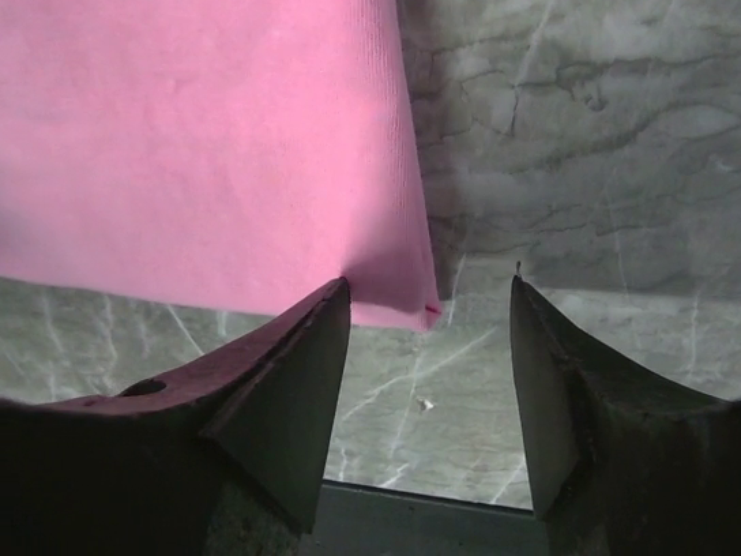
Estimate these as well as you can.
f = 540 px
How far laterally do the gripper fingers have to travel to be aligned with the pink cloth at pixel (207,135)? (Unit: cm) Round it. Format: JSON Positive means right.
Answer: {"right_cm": -6}
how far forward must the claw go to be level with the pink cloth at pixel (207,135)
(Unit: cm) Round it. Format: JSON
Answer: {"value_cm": 3}
